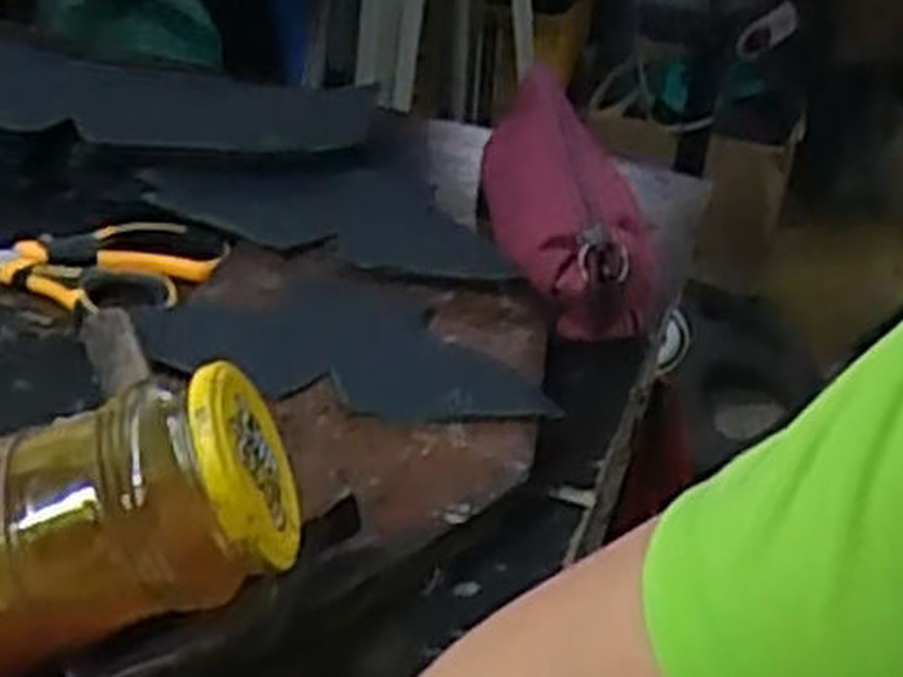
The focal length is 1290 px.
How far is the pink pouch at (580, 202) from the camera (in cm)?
71.6
